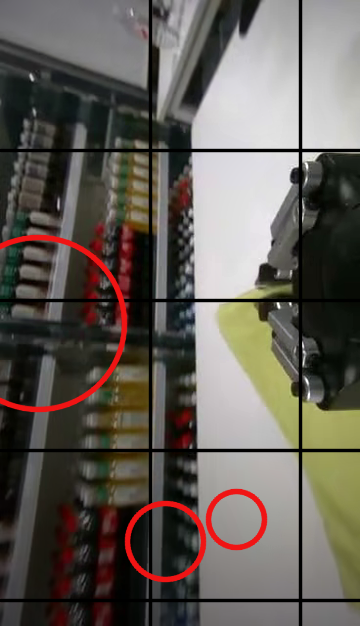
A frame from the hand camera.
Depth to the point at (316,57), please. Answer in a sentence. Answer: The distance from the camera to the point at (316,57) is 0.40 m.
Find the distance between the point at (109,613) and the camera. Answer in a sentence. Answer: The camera is separated from the point at (109,613) by 0.85 m.
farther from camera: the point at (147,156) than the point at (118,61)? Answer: Nope
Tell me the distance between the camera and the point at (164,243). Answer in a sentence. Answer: The estimated depth of the point at (164,243) from the camera is 1.25 m.
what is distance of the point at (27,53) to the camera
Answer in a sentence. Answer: As far as I can tell, the point at (27,53) is 2.25 m from the camera.
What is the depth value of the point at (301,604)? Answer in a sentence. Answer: The estimated depth of the point at (301,604) from the camera is 0.31 m.
